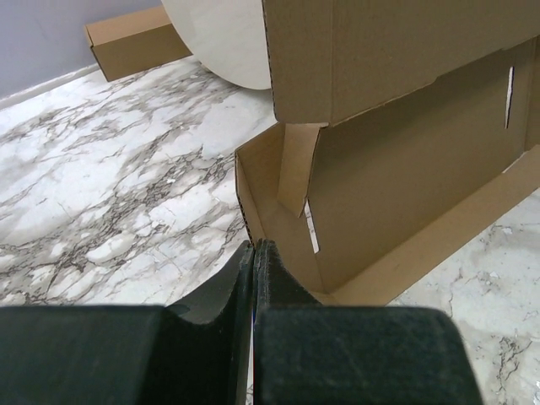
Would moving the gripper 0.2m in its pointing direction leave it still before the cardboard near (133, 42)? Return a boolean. True
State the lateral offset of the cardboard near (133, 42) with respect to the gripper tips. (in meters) 0.183 to the left
